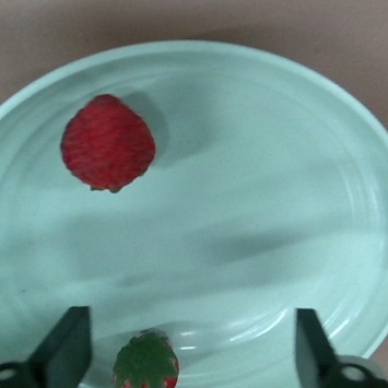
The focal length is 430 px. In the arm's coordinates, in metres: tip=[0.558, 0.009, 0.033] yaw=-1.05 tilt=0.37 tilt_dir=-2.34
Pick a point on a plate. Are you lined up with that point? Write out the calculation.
Plate: pixel (326, 192)
Where the gripper would land: (189, 265)
Gap right in the picture ~ 0.062 m
Gap up in the picture ~ 0.034 m
Picture right, in the arm's axes = (cos(yaw), sin(yaw)) = (cos(-1.05), sin(-1.05)) = (0.498, -0.867)
Picture up, in the arm's axes = (-sin(yaw), cos(yaw)) = (0.867, 0.498)
Move = gap right * picture right + gap up * picture up = 0.062 * (0.498, -0.867) + 0.034 * (0.867, 0.498) = (0.060, -0.037) m
Goal = tip + move = (0.558, 0.009) + (0.060, -0.037) = (0.618, -0.028) m
Length of the move = sqrt(0.060**2 + (-0.037)**2) = 0.070 m
Lined up (within 0.02 m)? 0.070 >= 0.02, so no
